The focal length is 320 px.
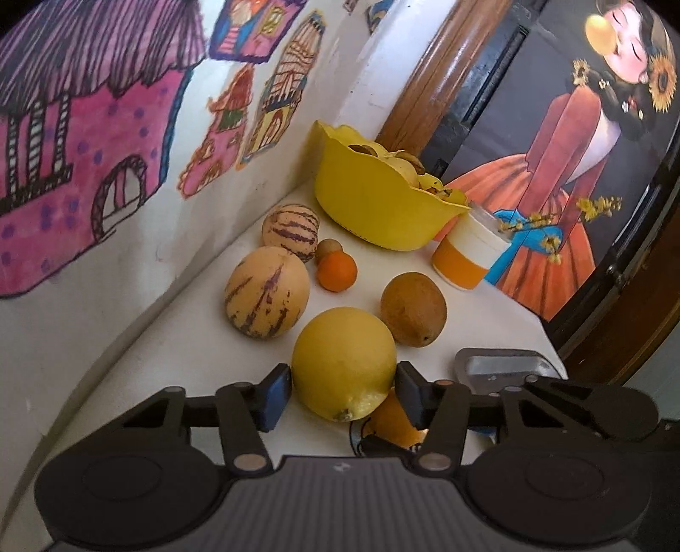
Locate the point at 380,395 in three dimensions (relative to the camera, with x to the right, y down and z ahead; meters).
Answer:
(0.017, 0.047, 0.140)

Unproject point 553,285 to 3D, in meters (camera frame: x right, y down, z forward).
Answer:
(0.637, -0.028, 0.797)

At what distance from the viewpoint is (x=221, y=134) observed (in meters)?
0.112

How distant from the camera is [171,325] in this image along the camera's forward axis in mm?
150

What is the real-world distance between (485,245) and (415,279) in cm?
18.2

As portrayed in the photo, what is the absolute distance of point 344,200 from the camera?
329 mm

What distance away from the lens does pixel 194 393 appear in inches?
5.11

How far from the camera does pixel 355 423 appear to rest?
16.8 centimetres

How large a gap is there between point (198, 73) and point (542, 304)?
1.019m

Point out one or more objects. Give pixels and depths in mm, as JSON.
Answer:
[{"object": "pale purple-streaked melon", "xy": [267, 292], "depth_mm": 161}, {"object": "orange-and-white cup", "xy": [464, 257], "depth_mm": 384}, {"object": "small mandarin", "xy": [337, 272], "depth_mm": 249}, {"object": "big yellow lemon", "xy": [344, 360], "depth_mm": 134}, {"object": "yellow bowl", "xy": [374, 204], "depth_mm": 314}, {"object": "little brown round fruit", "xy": [328, 246], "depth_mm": 270}]

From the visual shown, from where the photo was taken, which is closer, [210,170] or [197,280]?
[210,170]

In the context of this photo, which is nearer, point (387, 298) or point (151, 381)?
point (151, 381)

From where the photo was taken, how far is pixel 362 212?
32.5cm

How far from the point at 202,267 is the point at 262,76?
12.3 cm

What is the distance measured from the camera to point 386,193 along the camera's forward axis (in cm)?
29.9

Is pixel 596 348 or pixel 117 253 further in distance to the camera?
pixel 596 348

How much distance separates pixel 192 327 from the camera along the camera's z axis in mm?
158

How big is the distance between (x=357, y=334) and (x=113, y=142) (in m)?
0.120
